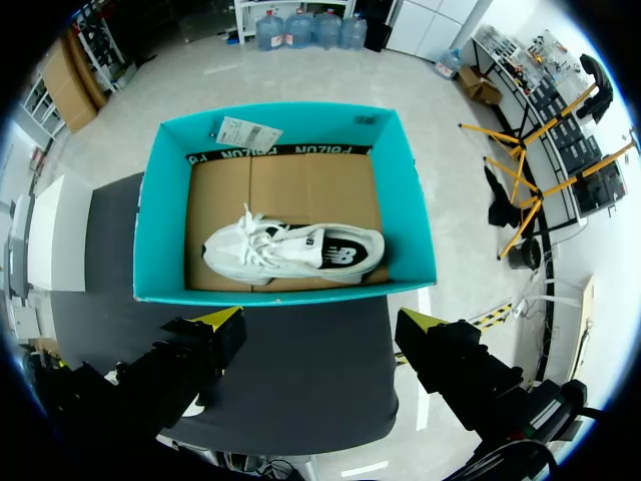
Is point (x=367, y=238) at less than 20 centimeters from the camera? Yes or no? No.
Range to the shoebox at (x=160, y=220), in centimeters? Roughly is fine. 27 centimeters.
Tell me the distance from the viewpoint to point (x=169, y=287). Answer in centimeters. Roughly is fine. 28 centimeters.
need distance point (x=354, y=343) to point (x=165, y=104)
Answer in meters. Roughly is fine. 2.32 meters.
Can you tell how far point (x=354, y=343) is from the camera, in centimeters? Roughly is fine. 36 centimeters.
